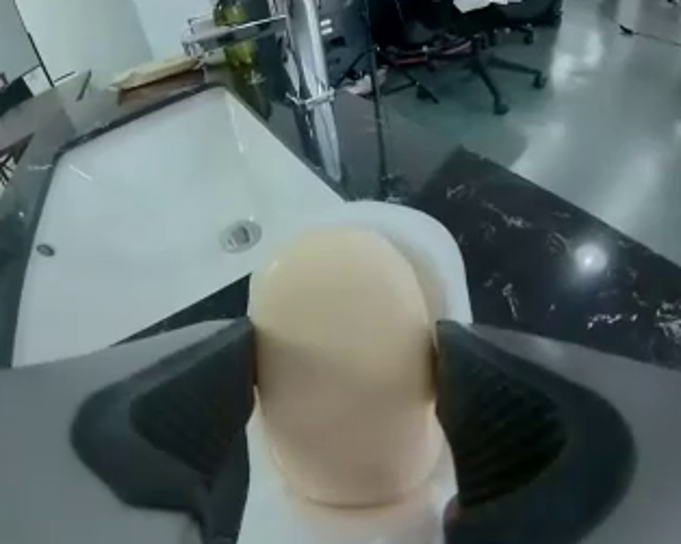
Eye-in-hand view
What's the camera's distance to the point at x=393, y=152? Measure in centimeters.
29.0 centimeters

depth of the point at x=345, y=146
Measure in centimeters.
31.2 centimeters

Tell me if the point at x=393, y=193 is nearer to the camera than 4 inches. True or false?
False

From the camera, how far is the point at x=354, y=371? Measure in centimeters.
10.4 centimeters

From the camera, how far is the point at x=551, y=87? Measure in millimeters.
1349 millimeters

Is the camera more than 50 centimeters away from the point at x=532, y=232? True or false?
False

